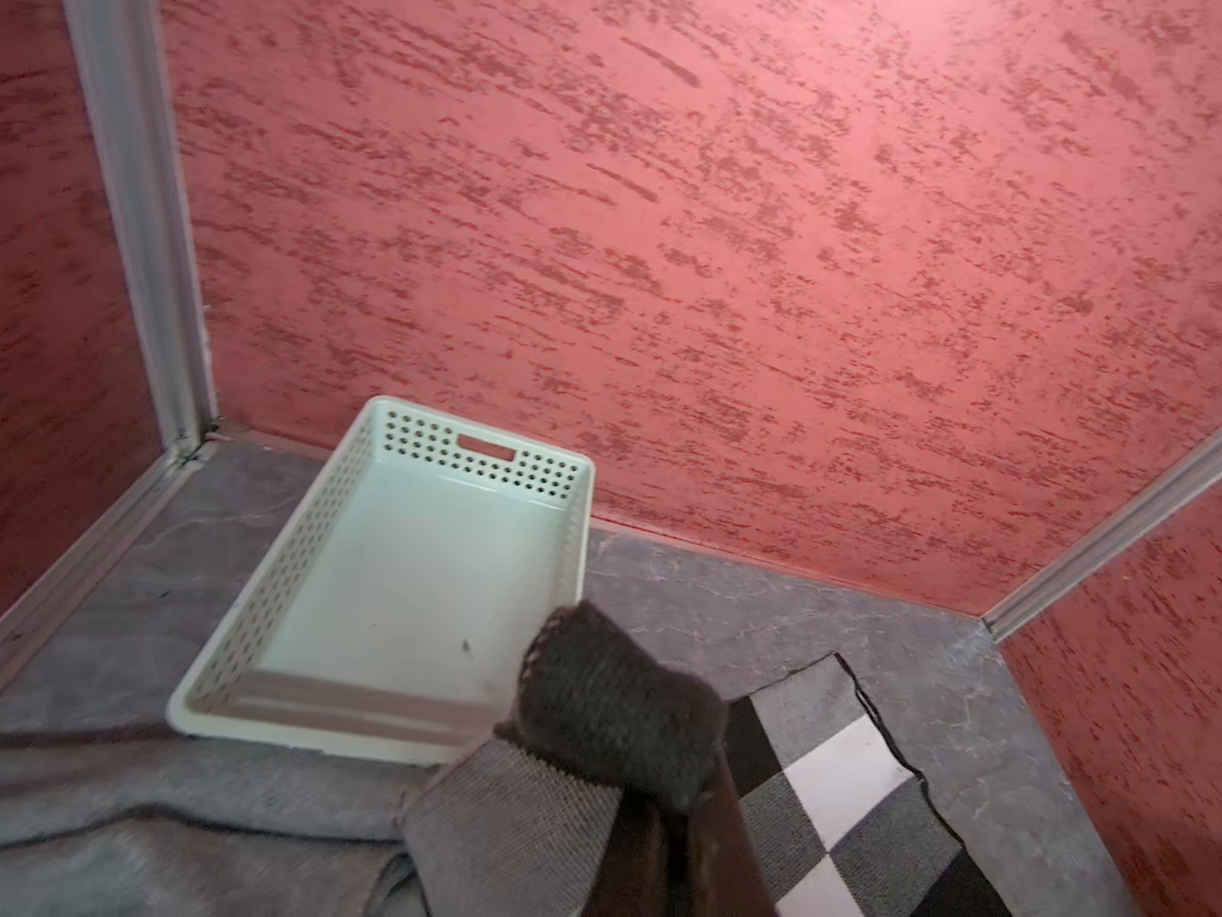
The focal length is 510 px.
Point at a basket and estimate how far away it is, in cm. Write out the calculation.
Pixel: (363, 654)
Edges: (309, 748), (519, 436)
Size in pixels = sqrt((519 - 309)**2 + (748 - 436)**2) = 376 px
Actual size ~ 34.1 cm
Depth = focal length * actual size / size in pixels = 510 * 34.1 / 376 = 46.3 cm
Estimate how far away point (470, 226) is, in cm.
46.5
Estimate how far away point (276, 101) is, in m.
0.401
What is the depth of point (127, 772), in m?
0.310
